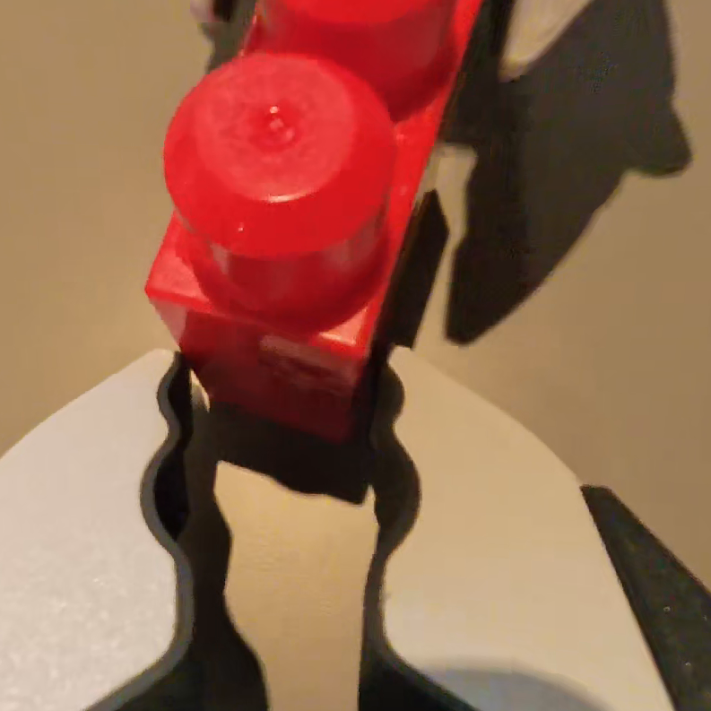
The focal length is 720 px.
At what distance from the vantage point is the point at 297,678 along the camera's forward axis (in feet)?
0.433

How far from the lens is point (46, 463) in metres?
0.091

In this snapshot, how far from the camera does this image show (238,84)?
8.4cm

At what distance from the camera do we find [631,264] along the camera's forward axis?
0.537ft

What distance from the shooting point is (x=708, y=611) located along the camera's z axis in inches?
3.05

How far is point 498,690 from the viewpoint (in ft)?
0.218

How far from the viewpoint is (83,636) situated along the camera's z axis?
68 mm

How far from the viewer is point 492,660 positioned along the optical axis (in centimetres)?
7.0

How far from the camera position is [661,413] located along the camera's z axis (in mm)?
153
